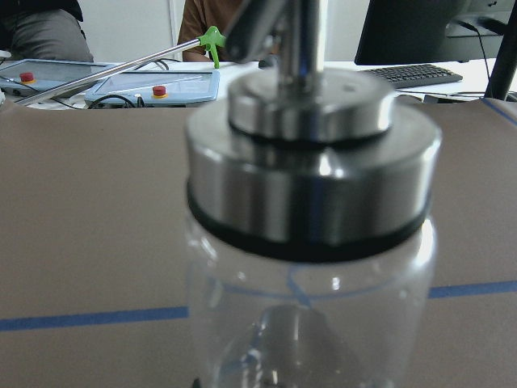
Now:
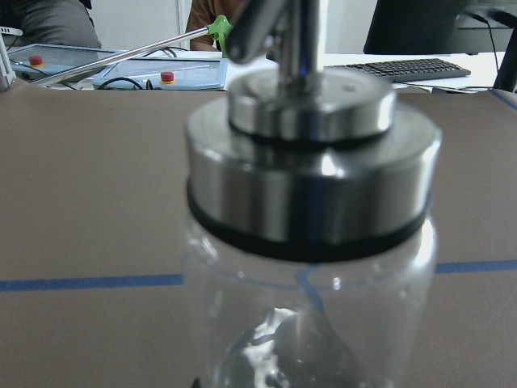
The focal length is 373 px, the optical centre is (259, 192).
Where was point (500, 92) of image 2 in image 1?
[491, 101]
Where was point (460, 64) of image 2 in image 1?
[451, 69]
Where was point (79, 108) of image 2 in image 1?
[69, 130]
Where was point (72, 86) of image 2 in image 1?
[64, 102]
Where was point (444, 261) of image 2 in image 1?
[438, 284]
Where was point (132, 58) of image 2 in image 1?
[125, 72]
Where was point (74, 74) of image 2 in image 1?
[66, 90]
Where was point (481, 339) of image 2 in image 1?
[476, 369]
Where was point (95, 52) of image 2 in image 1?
[88, 67]
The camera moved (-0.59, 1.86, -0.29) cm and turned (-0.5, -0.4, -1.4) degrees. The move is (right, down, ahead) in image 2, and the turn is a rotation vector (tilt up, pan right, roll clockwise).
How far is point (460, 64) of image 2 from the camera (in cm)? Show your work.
Match in image 1: (451, 69)
Lens distortion: small
With the camera's turn undone = (451, 69) rotated by (0.5, 0.4, 1.4) degrees = (458, 70)
Parallax in y = 70 − 64 = 6 px, too small to triangulate
Estimated depth ≈ 115.3 cm
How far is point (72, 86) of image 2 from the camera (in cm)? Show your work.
Match in image 1: (64, 102)
Lens distortion: small
With the camera's turn undone = (64, 102) rotated by (0.5, 0.4, 1.4) degrees = (69, 94)
Parallax in y = 94 − 86 = 8 px, too small to triangulate
Estimated depth ≈ 85.0 cm
